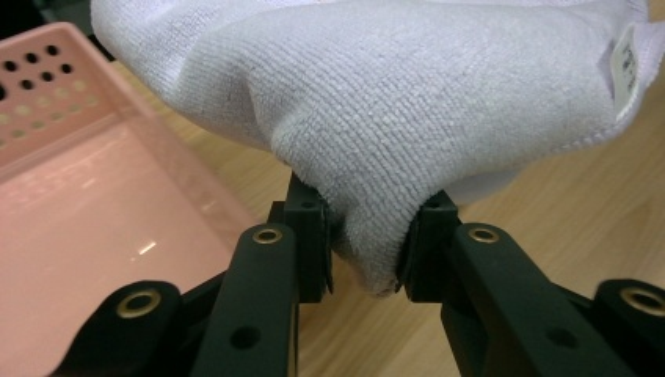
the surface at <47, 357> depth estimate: 18.8 cm.
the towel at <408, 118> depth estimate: 7.9 cm.
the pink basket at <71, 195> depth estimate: 26.3 cm.
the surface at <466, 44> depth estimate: 8.3 cm.
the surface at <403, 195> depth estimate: 8.1 cm.
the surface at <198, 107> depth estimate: 10.3 cm.
